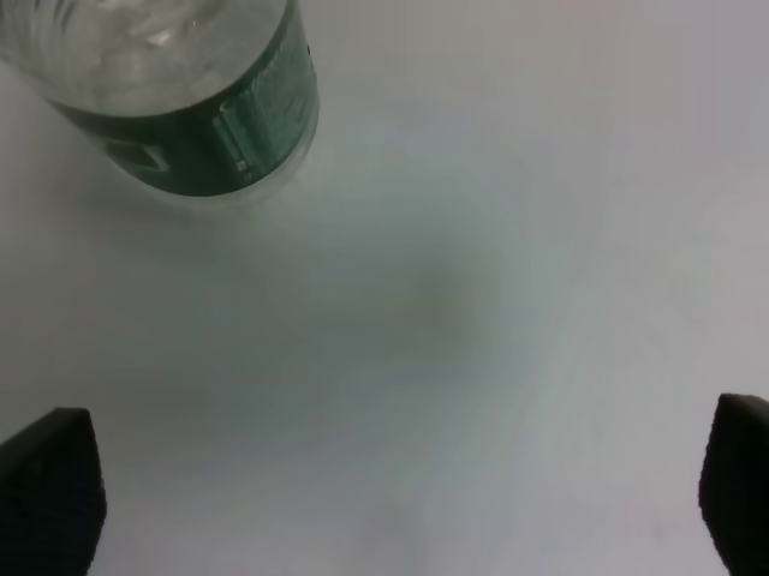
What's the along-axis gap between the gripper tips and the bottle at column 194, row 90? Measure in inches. 1.1in
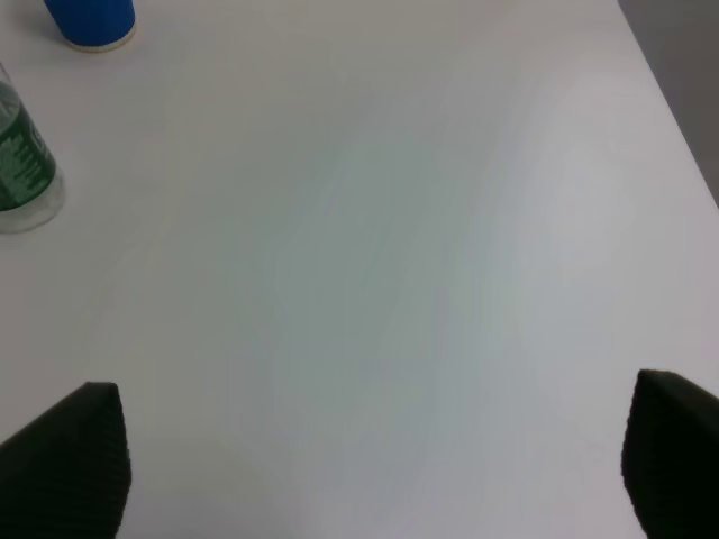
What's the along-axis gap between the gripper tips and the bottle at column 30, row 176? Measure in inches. 11.0in
